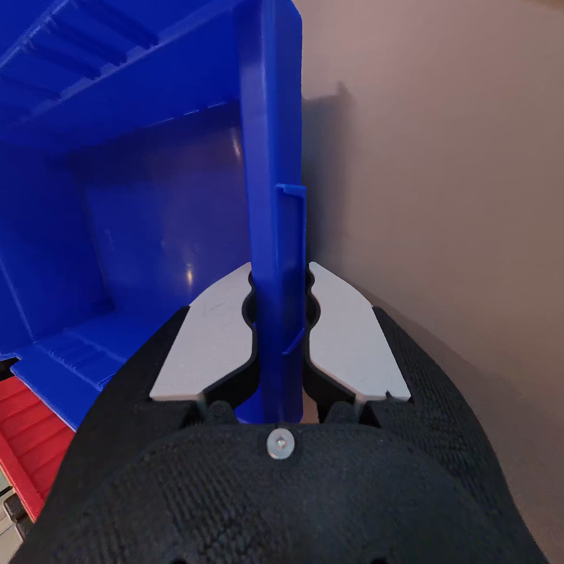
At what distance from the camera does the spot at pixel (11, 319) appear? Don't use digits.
twenty-three centimetres
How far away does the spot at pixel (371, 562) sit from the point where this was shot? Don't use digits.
four centimetres
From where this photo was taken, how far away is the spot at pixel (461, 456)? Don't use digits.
five centimetres
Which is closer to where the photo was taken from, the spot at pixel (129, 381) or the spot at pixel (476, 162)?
the spot at pixel (129, 381)
